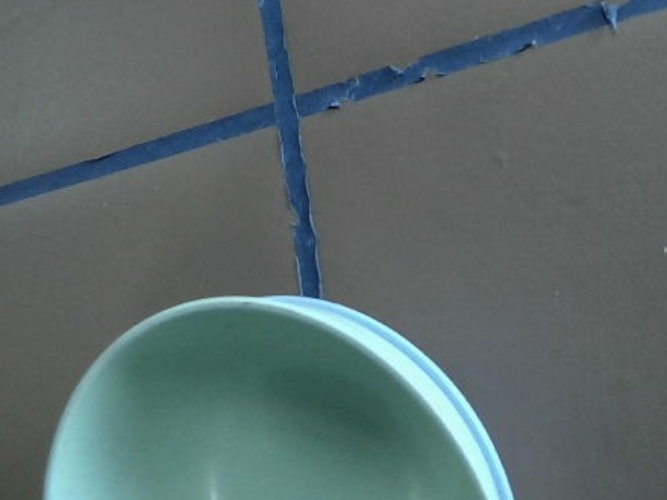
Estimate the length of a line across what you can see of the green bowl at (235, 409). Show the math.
Physical size ≈ 12.5 cm
Edges: (64, 415), (437, 415)
Size in pixels = 437 − 64 = 373 px
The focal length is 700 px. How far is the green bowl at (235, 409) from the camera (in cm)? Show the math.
Depth = focal length × physical size ÷ size in pixels = 700 × 12.5 ÷ 373 = 23.5 cm
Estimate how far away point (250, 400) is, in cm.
24.7
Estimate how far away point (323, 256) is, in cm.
27.5
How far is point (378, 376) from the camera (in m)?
0.234
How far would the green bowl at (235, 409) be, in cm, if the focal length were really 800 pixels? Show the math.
Depth = focal length × physical size ÷ size in pixels = 800 × 12.5 ÷ 373 = 26.8 cm
